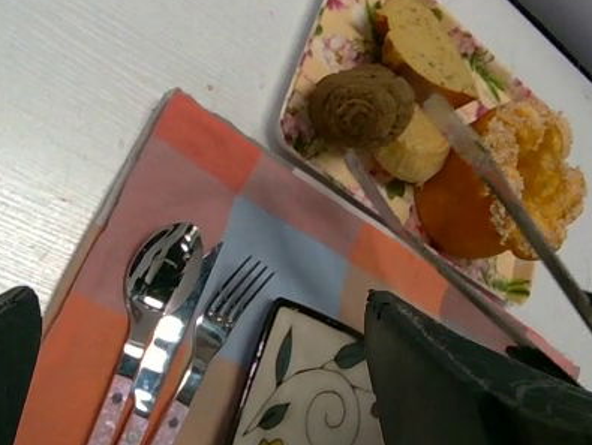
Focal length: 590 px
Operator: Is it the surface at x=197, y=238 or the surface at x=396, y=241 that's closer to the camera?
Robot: the surface at x=197, y=238
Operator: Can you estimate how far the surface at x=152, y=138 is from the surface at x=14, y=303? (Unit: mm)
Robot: 236 mm
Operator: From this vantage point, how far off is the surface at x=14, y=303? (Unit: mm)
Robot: 125 mm
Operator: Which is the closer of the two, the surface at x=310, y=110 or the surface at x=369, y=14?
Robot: the surface at x=310, y=110
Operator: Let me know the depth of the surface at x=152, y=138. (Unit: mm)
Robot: 350 mm
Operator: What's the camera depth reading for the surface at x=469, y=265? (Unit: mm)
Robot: 530 mm
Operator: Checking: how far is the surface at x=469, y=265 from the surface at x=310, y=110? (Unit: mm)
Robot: 209 mm
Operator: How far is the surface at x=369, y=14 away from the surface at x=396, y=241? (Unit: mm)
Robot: 192 mm
